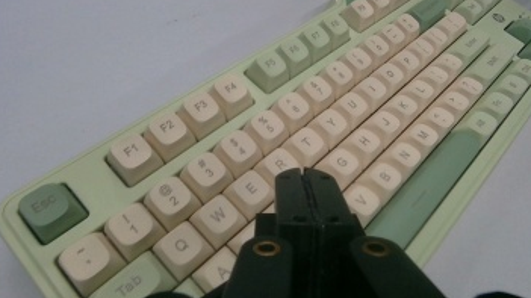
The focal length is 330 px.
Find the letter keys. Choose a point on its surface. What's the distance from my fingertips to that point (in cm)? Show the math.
Where the fingertips would meet: at (297, 196), depth ≈ 11.2 cm
Letter keys: at (250, 188), depth ≈ 14.5 cm
Ahead = object depth - fingertip depth = 14.5 - 11.2 = 3.3 cm
Right of the fingertips ≈ -1.8 cm
Down from the fingertips ≈ -0.1 cm
Distance = √(ahead² + right² + down²) = √(3.3² + (-1.8)² + (-0.1)²) = 3.8 cm
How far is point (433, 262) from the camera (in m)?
0.168
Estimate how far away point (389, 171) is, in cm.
15.9
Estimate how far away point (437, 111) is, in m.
0.184
